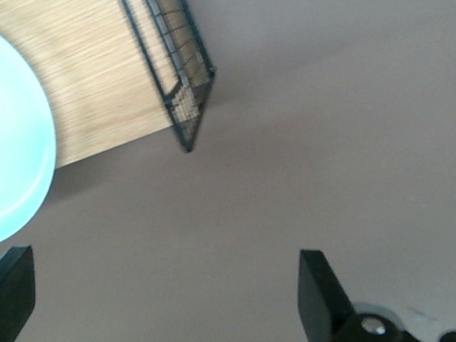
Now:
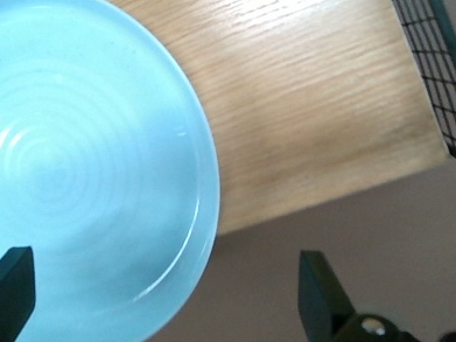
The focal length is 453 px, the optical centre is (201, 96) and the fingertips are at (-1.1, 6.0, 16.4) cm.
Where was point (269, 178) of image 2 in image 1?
[92, 128]
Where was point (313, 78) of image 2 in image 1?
[114, 65]
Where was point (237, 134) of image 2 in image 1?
[71, 101]
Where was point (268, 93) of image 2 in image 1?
[88, 75]
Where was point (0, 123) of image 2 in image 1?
out of view
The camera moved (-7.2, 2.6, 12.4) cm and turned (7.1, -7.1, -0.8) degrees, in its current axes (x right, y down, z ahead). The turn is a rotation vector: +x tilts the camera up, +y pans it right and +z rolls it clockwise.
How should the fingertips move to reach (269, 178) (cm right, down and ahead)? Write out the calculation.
In image 1: (92, 128)
Lens distortion: small
Without the rotation = (92, 128) rotated by (-7.1, 7.1, 0.8) degrees = (148, 183)
Shift in x = 148 − 269 = -121 px
Pixels from centre = 148 − 201 = -53 px
Depth = (focal length × move right − pixels from centre × move ahead) / shift = (453 × (-7.2) − (-53) × 12.4) / (-121) = (-3261.6 − (-657.2)) / (-121) = -2604.4 / (-121) = 21.5 cm
Right of the camera = (x − centre x) × depth / focal length = (269 − 201) × 21.5 / 453 = 3.2 cm
Down from the camera = (y − centre y) × depth / focal length = (178 − 96) × 21.5 / 453 = 3.9 cm
Offset = (right, down, depth) − fingertips = (3.2, 3.9, 21.5) − (-1.1, 6.0, 16.4) = (4.3, -2.1, 5.1) cm
Would closing now pinch that exact spot? no
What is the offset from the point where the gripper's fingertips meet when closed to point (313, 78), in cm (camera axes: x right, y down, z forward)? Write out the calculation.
In image 1: (114, 65)
Lens distortion: small
Without the rotation = (114, 65) rotated by (-7.1, 7.1, 0.8) degrees = (171, 121)
Shift in x = 171 − 313 = -142 px
Pixels from centre = 171 − 201 = -30 px
Depth = (focal length × move right − pixels from centre × move ahead) / shift = (453 × (-7.2) − (-30) × 12.4) / (-142) = (-3261.6 − (-372)) / (-142) = -2889.6 / (-142) = 20.3 cm
Right of the camera = (x − centre x) × depth / focal length = (313 − 201) × 20.3 / 453 = 5.0 cm
Down from the camera = (y − centre y) × depth / focal length = (78 − 96) × 20.3 / 453 = -0.8 cm
Offset = (right, down, depth) − fingertips = (5.0, -0.8, 20.3) − (-1.1, 6.0, 16.4) = (6.1, -6.8, 3.9) cm
Would closing now pinch that exact spot? no
